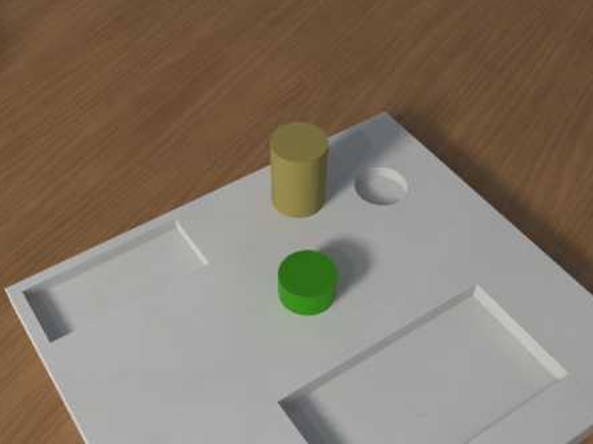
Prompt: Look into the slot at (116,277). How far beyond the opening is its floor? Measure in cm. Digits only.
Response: 0.6

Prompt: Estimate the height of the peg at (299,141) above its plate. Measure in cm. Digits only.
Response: 3.5

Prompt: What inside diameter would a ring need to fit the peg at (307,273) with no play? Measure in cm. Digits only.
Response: 2.4

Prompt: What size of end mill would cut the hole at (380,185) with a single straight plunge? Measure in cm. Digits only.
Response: 2.5

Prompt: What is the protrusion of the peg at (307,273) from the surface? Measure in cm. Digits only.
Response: 1.3

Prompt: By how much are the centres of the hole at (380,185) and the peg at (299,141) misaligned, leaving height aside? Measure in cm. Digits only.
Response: 3.9

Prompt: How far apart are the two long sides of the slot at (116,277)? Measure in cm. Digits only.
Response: 3.1

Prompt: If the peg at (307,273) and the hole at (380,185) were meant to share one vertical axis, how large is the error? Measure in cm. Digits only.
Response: 7.1

